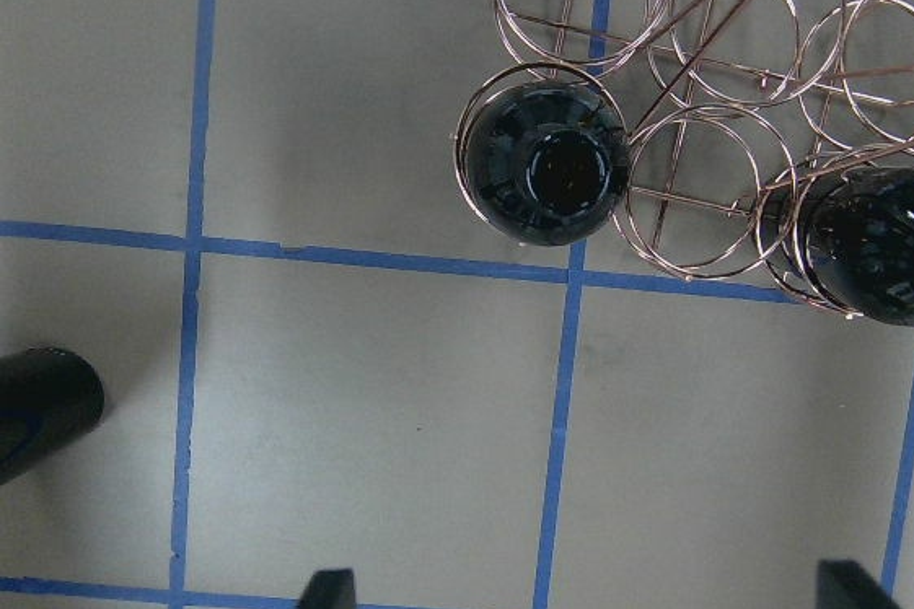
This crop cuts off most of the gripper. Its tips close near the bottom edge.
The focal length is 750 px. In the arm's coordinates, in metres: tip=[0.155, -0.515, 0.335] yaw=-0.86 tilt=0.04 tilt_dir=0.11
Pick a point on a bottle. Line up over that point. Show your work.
Bottle: at (548, 152)
Spot straight below the gripper: (533, 362)
Offset right in the picture ≈ -0.002 m
Offset up in the picture ≈ 0.100 m
Picture right, in the arm's axes = (cos(yaw), sin(yaw)) = (cos(-0.86), sin(-0.86)) = (0.652, -0.758)
Picture up, in the arm's axes = (-sin(yaw), cos(yaw)) = (0.758, 0.652)
Move = offset right * picture right + offset up * picture up = -0.002 * (0.652, -0.758) + 0.100 * (0.758, 0.652) = (0.074, 0.067) m
New position = tip + move = (0.155, -0.515) + (0.074, 0.067) = (0.229, -0.448) m
Length of the move = sqrt(0.074^2 + 0.067^2) = 0.100 m
Lined up before moving (within 0.02 m)? 0.100 >= 0.02, so no
